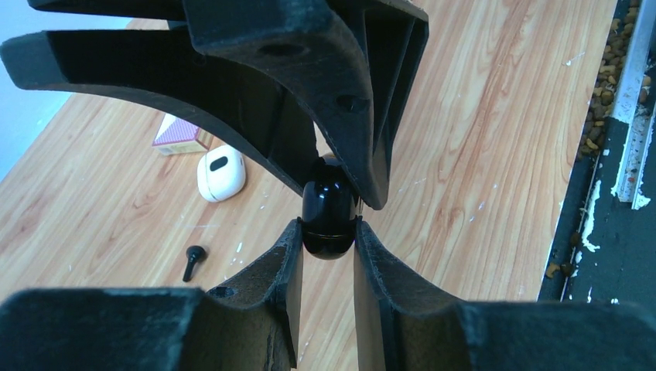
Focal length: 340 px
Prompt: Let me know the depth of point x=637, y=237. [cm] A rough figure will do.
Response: 18 cm

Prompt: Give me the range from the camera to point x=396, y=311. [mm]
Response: 61 mm

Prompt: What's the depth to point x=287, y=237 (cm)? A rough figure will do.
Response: 12 cm

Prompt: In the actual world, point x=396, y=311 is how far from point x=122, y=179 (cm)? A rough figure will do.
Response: 42 cm

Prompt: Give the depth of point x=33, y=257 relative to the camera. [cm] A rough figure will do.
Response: 39 cm

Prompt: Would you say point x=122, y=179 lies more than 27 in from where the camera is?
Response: No

